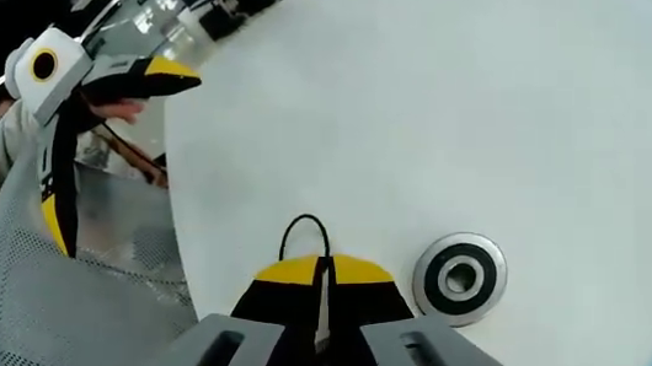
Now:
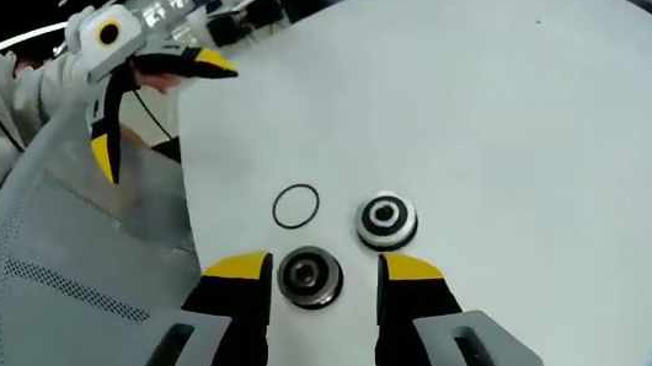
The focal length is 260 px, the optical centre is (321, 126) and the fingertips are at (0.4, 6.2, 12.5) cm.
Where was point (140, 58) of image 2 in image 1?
[88, 86]
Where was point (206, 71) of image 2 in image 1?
[161, 87]
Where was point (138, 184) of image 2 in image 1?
[112, 232]
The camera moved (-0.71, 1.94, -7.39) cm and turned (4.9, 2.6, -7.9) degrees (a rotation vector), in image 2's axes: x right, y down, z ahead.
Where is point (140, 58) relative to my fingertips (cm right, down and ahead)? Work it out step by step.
In image 1: (88, 86)
Lens distortion: too large to triangulate
Depth ≈ 22.8 cm
Right of the camera ≈ -19.9 cm
Down from the camera ≈ -7.5 cm
From the fingertips = (right, down, depth) − fingertips = (-19.9, -7.5, 22.8) − (0.4, 6.2, 12.5) = (-20.3, -13.7, 10.3) cm
Would closing now pinch that exact spot? no
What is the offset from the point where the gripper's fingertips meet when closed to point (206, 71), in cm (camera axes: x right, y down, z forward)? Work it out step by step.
In image 1: (161, 87)
Lens distortion: too large to triangulate
Depth ≈ 24.1 cm
Right of the camera ≈ -11.7 cm
Down from the camera ≈ -5.6 cm
From the fingertips = (right, down, depth) − fingertips = (-11.7, -5.6, 24.1) − (0.4, 6.2, 12.5) = (-12.1, -11.8, 11.6) cm
Would closing now pinch that exact spot? no
